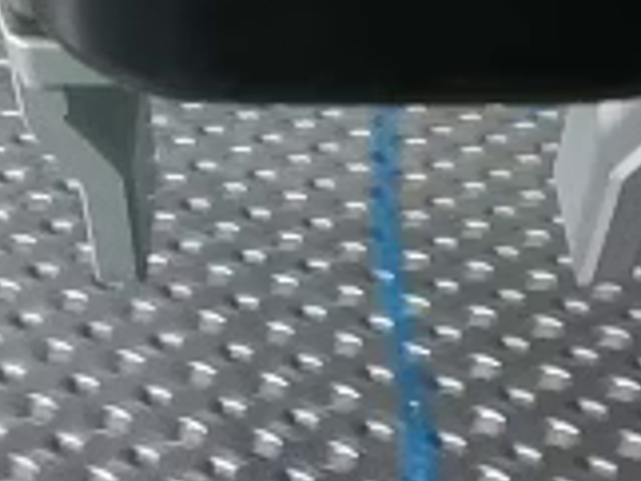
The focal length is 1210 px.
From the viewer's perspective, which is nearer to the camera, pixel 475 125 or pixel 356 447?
pixel 356 447

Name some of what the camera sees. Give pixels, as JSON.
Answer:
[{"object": "blue cable", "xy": [400, 327]}]

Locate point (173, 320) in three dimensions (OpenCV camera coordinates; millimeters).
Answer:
(-43, 23, 351)

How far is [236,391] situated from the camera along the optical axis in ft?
1.100

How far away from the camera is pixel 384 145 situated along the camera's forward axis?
1.403 feet

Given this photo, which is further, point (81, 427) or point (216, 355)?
point (216, 355)

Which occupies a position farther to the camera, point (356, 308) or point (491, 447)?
point (356, 308)

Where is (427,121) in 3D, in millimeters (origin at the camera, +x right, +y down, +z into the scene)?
(39, -44, 442)

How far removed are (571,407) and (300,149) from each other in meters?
0.131

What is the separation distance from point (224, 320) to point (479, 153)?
0.128 meters

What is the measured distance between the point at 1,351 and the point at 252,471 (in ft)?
0.256

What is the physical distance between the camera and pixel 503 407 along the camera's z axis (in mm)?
345

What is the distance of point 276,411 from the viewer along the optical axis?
1.087 feet

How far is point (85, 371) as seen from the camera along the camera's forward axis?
0.332m

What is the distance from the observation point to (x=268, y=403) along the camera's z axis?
334 millimetres

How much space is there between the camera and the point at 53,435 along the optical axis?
31.6 cm

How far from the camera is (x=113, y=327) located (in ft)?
1.135

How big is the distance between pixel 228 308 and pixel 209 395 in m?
0.034
